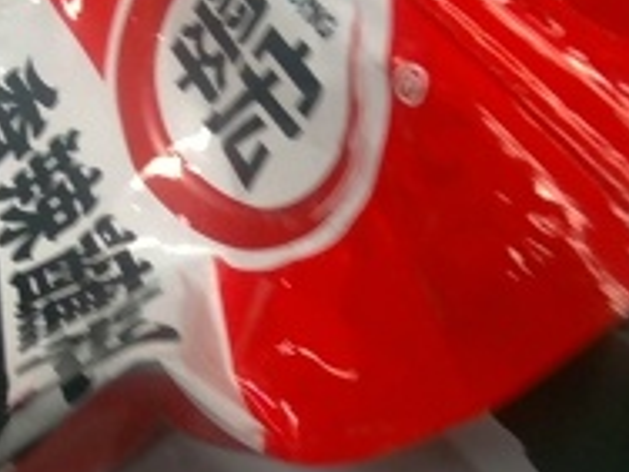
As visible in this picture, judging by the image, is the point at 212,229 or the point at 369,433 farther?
the point at 212,229

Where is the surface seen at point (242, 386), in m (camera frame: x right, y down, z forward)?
(-0.011, 0.022, 0.106)

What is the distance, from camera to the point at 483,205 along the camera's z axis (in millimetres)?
92

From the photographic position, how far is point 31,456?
0.09 meters

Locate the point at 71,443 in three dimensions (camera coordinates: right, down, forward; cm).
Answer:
(-3.3, 2.8, 9.5)

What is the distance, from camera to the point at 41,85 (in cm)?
15.9

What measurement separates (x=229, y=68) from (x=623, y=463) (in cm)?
8.8

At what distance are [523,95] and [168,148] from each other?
0.07 meters

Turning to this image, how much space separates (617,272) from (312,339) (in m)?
0.04

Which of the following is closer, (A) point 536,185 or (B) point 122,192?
(A) point 536,185

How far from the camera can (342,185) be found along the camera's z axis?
0.358ft

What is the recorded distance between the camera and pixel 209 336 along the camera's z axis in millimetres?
113

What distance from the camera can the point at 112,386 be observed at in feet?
0.34

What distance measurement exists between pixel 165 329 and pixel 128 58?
0.07m

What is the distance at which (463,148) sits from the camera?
0.10 metres

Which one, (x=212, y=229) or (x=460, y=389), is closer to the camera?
(x=460, y=389)

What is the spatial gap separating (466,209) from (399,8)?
31 millimetres

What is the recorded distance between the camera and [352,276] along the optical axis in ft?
0.34

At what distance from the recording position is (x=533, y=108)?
0.09 metres

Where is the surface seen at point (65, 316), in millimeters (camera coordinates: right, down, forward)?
(-45, 15, 126)

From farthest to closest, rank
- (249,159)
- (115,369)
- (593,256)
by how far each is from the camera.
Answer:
(249,159) > (115,369) > (593,256)

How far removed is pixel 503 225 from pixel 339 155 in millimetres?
30

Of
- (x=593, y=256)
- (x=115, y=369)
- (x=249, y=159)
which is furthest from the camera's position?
(x=249, y=159)
